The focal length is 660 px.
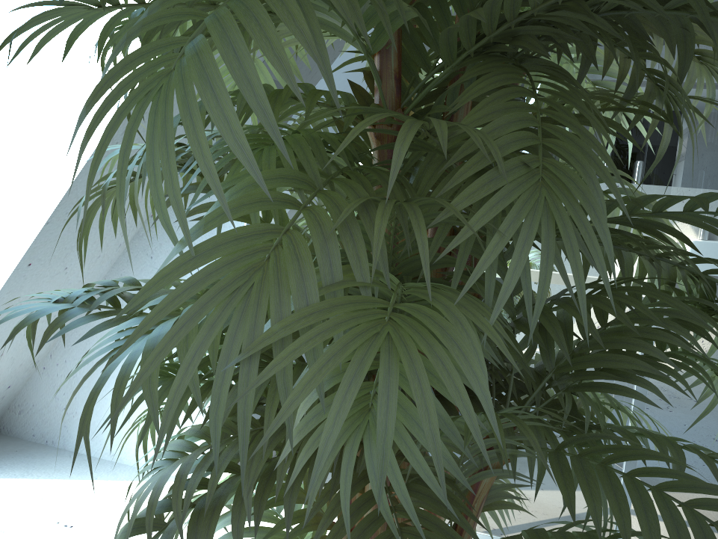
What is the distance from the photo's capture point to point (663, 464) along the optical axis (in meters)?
2.47

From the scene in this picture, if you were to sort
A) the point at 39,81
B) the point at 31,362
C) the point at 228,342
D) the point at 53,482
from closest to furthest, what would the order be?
the point at 228,342 < the point at 39,81 < the point at 53,482 < the point at 31,362

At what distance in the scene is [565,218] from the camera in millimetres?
418

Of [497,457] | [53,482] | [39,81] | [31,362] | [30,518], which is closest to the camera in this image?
[497,457]

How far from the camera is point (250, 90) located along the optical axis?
0.38m

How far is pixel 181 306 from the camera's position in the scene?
0.70 meters

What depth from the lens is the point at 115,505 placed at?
2.05 metres

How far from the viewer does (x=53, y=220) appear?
72.0 inches

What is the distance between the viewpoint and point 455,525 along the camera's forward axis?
27.5 inches

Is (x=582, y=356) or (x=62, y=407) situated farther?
(x=62, y=407)

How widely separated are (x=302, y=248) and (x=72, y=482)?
6.99 feet

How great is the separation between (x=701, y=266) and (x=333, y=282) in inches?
90.9

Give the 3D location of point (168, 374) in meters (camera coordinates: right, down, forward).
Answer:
(-0.19, 0.11, 0.68)

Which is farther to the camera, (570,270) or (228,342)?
(570,270)

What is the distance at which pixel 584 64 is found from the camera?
2.34 ft

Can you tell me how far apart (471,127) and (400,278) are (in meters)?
0.20

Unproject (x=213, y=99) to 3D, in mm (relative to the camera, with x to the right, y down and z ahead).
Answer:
(-81, -94, 369)

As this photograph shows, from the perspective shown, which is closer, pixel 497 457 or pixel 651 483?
pixel 497 457

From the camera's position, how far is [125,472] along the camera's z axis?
7.47 feet

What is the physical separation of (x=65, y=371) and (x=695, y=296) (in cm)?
219

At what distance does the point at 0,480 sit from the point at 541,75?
2219 millimetres

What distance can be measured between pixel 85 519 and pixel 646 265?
5.88ft

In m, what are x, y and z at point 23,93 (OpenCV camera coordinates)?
(-0.91, -0.48, 1.79)
